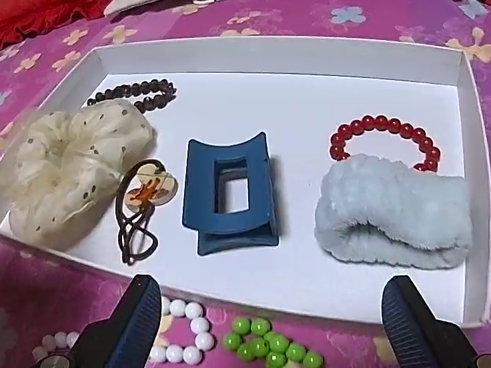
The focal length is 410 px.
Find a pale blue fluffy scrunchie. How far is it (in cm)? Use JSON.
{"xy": [385, 212], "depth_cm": 18.5}
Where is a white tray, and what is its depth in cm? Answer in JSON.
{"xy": [289, 89], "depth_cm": 31.7}
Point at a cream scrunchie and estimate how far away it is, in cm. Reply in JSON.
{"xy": [74, 158], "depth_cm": 26.5}
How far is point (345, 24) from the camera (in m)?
0.375
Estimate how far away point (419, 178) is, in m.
0.197
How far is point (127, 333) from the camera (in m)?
0.086
